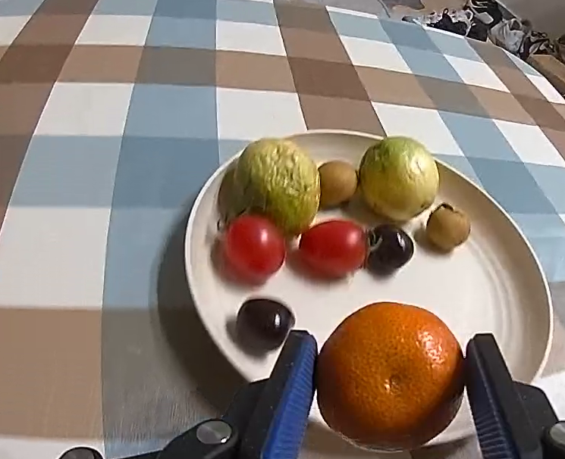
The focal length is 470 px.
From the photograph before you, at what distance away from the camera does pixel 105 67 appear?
1.199 ft

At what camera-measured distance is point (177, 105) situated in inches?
13.66

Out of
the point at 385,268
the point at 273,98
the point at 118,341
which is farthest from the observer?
the point at 273,98

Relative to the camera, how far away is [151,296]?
0.774ft

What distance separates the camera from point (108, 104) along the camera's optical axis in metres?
0.333

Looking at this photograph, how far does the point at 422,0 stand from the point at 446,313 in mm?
2691

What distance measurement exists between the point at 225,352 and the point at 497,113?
0.405 m

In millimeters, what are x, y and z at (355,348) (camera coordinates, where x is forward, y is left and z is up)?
(118, -18, -31)

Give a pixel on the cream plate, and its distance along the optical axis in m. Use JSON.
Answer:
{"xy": [502, 279], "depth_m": 0.271}

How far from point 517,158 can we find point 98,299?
375 mm

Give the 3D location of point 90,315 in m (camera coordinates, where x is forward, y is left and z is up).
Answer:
(0.221, 0.099, -0.043)

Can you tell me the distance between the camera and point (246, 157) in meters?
0.252

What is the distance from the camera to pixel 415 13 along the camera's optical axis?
2220mm

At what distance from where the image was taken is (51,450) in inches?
6.77

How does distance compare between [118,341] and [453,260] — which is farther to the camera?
[453,260]

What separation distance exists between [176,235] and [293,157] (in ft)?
0.266

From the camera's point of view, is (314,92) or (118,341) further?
(314,92)

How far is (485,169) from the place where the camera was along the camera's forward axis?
373 mm
